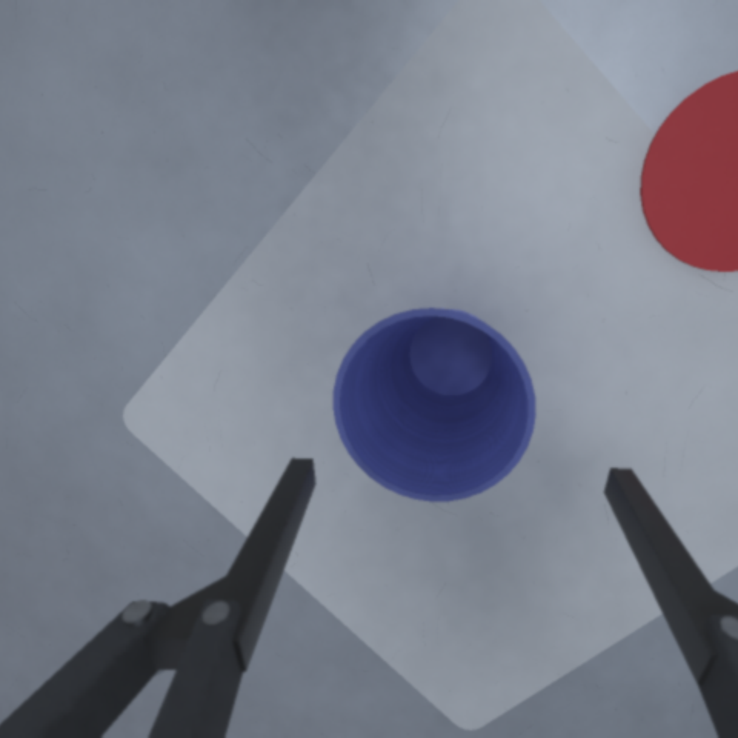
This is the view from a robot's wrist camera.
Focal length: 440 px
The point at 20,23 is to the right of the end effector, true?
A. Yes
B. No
B.
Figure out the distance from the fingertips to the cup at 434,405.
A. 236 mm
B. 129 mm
B.
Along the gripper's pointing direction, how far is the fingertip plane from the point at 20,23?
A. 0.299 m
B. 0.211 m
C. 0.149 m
B.
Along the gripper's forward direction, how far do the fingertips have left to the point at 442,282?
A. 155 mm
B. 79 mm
A.
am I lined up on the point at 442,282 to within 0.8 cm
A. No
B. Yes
A.
